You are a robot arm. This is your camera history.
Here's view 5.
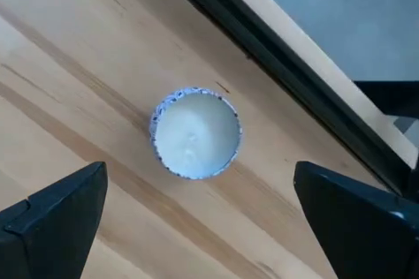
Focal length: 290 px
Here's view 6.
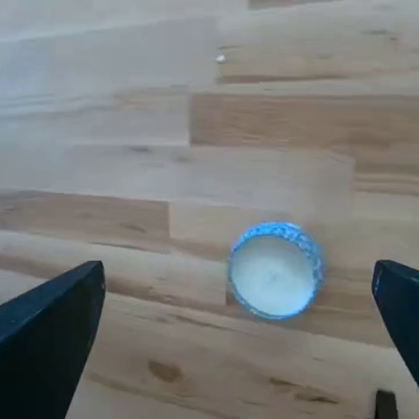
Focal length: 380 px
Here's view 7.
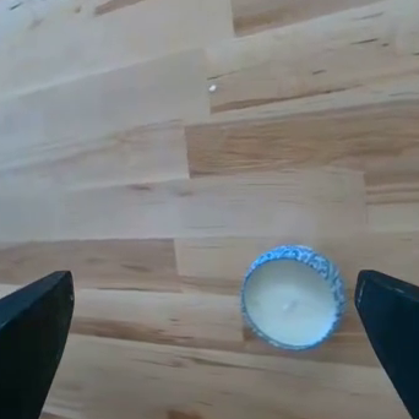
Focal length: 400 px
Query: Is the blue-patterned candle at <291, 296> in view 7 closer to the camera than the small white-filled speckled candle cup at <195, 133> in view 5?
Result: no
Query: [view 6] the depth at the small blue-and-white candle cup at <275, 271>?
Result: 9.8 inches
